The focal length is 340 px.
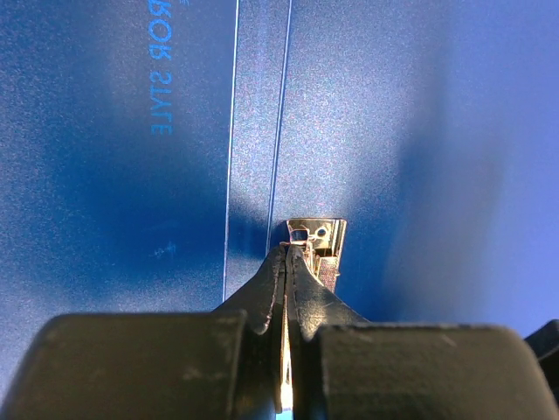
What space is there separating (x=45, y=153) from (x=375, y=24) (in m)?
0.119

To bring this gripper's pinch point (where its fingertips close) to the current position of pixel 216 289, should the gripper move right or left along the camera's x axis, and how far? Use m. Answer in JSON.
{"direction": "left", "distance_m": 0.029}

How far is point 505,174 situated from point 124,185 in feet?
0.583

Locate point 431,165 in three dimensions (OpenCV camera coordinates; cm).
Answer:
(6.8, -2.1, 15.6)

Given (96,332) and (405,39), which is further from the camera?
(405,39)

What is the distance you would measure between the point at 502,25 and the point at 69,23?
0.159 metres

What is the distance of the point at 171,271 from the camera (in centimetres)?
13.2

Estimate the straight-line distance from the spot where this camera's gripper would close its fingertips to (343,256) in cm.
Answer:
2.9

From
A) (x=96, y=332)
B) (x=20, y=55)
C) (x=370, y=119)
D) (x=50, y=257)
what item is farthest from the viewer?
(x=370, y=119)

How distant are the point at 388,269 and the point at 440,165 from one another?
0.056 m

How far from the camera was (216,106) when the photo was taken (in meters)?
0.116

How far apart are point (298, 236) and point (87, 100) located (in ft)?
0.298

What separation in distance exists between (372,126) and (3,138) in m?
0.126

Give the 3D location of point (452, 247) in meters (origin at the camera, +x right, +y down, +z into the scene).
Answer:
(0.089, 0.019, 0.179)

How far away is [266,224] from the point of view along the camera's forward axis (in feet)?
0.457

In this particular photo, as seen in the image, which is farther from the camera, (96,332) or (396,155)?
(396,155)

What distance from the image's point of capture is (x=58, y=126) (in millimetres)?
103

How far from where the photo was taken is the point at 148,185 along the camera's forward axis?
0.386 feet

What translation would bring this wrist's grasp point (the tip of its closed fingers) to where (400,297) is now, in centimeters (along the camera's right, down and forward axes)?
(6.2, 2.7, 3.4)

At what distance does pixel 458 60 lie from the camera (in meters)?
0.139

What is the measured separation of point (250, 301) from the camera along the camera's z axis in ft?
0.282

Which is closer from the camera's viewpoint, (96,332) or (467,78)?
(96,332)

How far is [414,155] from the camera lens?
0.494ft

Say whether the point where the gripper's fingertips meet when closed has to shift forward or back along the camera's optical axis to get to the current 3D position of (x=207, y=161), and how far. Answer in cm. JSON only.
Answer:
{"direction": "back", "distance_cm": 2.8}

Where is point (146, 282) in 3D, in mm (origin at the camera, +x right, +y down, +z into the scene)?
(-53, 27, 131)

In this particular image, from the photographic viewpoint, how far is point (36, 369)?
3.1cm

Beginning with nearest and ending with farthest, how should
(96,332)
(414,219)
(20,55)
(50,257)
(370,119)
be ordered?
(96,332) < (20,55) < (50,257) < (370,119) < (414,219)
